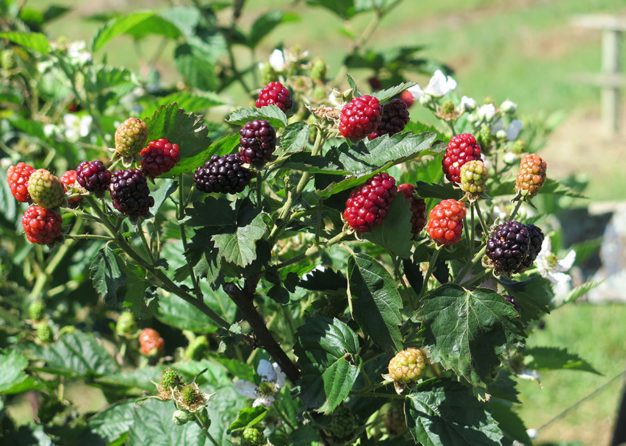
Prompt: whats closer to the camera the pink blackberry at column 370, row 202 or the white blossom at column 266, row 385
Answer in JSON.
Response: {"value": "pink blackberry"}

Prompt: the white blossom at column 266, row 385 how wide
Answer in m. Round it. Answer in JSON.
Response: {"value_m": 0.02}

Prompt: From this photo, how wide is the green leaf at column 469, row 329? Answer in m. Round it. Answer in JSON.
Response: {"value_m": 0.04}

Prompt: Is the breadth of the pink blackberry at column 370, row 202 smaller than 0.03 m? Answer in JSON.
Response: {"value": true}

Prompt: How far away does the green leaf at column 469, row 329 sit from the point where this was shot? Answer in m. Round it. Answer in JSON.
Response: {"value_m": 0.41}

